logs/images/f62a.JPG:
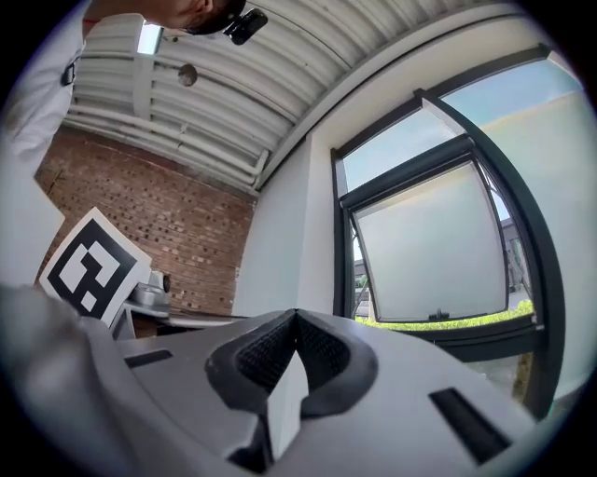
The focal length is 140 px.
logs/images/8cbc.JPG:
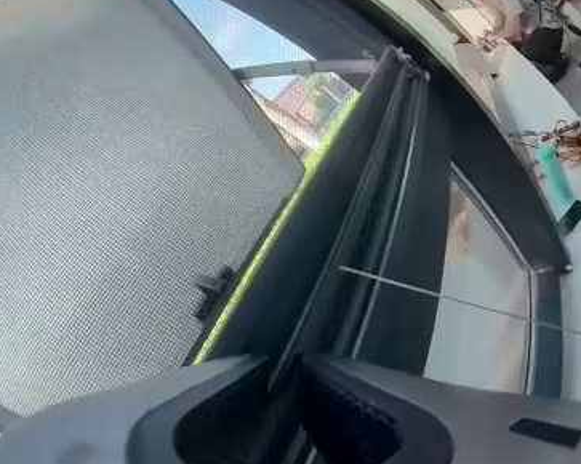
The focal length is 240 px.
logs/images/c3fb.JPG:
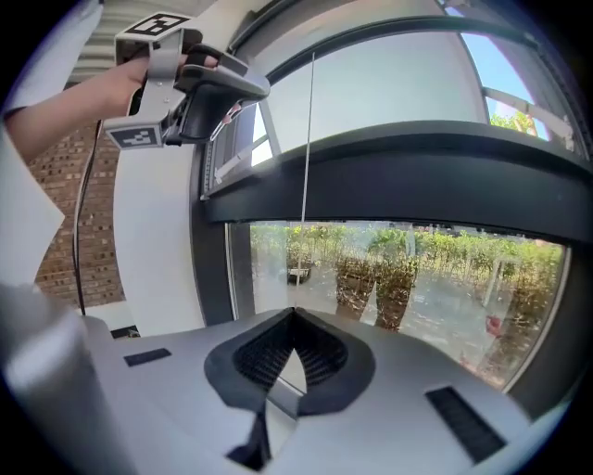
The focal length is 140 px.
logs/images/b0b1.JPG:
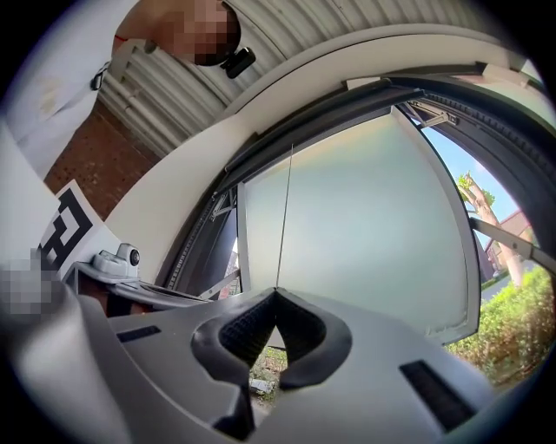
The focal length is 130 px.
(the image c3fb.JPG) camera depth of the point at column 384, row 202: 12.6 cm
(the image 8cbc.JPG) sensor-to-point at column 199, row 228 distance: 44.3 cm
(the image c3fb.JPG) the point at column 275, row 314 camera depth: 9.6 cm
